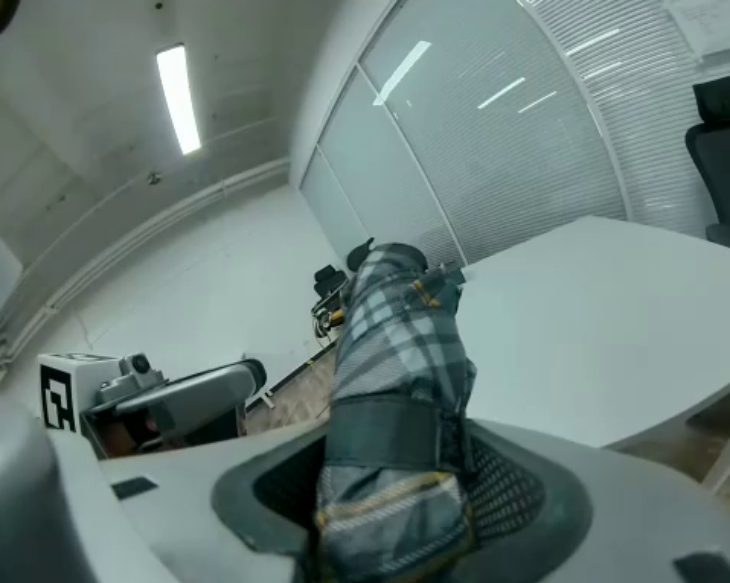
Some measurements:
[request] What's the distance to the point at (261, 140) from the camera position? In centimeters, please. Tell me briefly.
[reply] Roughly 290.0 cm.
[request] So is the folded umbrella @ (397, 364) further from the camera than 4.7 cm, would you say?
[reply] Yes
[request] For the point at (526, 203) and the point at (270, 372), which is farther from the camera? Answer in a sentence.
[reply] The point at (270, 372) lies farther out.
[request] Check whether the distance from the camera to the point at (342, 471) exceeds 3.1 cm.
[reply] Yes
